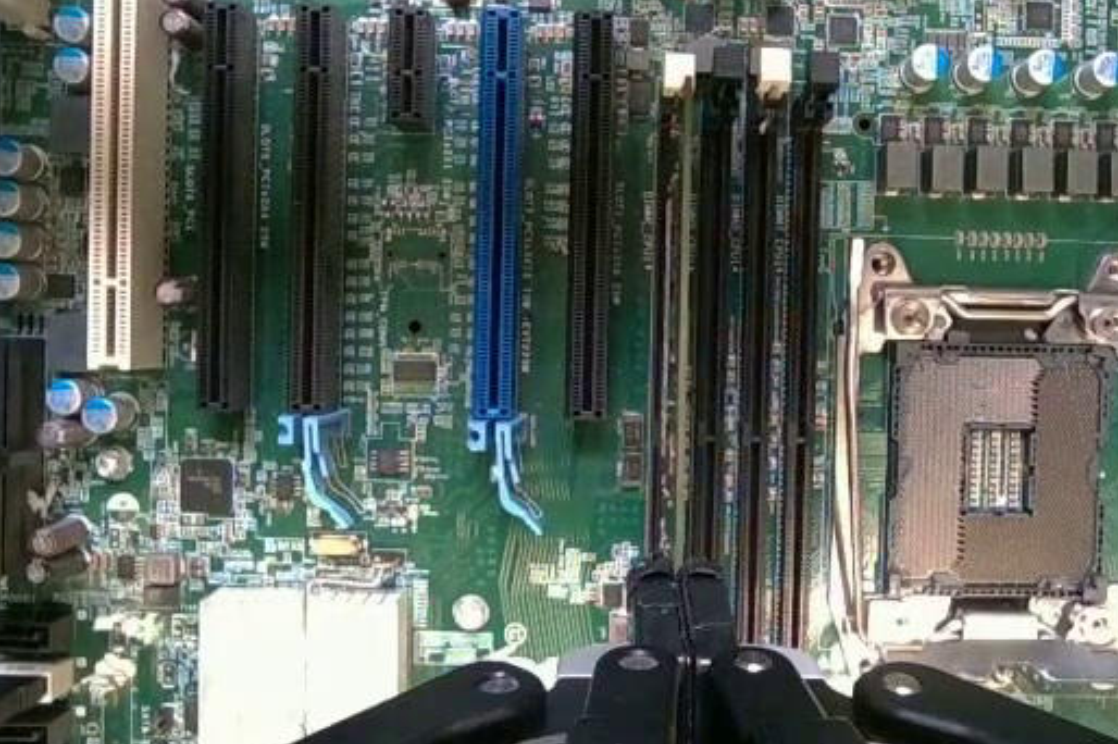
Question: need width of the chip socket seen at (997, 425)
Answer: 4.8 centimetres

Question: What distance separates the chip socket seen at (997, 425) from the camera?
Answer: 19.7 centimetres

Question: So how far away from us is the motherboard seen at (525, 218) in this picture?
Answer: 19.6 centimetres

